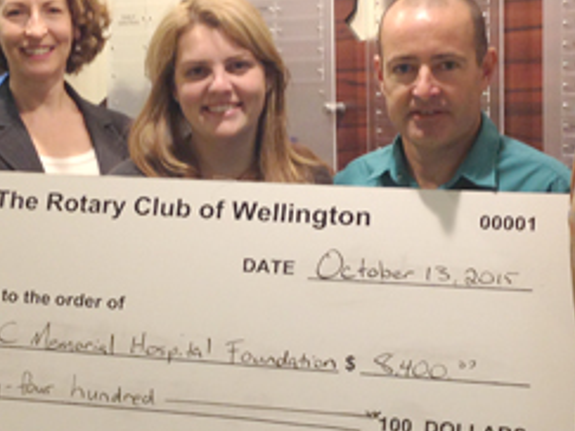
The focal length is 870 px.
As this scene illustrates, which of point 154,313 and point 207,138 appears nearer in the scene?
point 154,313

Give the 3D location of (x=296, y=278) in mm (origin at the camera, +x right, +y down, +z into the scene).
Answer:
(15, 101, 1411)

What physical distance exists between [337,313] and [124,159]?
0.83 meters

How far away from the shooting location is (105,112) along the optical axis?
2136mm

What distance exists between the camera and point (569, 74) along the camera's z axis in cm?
203

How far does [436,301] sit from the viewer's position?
1.36 metres

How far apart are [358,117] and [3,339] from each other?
1129 millimetres

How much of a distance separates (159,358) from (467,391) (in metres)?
0.50

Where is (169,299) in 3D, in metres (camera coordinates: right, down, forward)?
(-0.20, 0.14, 1.45)

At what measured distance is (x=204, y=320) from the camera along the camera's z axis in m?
1.43

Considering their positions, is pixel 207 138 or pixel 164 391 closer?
pixel 164 391

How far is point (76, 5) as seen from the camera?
2.03m

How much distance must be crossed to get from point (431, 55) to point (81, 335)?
2.60ft

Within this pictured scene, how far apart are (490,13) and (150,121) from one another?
0.89m

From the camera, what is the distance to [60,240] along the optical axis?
151cm

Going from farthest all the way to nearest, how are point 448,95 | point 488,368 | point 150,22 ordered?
point 150,22 > point 448,95 > point 488,368

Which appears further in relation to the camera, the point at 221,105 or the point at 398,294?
the point at 221,105

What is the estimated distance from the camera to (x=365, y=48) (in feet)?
7.36

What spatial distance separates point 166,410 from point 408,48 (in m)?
0.77

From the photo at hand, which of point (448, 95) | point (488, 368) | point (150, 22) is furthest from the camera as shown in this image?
point (150, 22)

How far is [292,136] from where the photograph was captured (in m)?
2.36

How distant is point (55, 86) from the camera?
6.78 feet

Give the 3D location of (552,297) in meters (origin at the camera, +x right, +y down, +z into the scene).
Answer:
(0.40, 0.12, 1.32)
